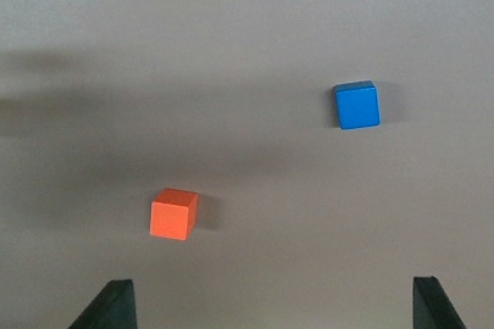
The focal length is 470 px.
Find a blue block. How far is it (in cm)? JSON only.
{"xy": [355, 99], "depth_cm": 57.8}
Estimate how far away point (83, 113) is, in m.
0.647
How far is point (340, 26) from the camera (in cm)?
60.8
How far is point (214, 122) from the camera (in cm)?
64.3
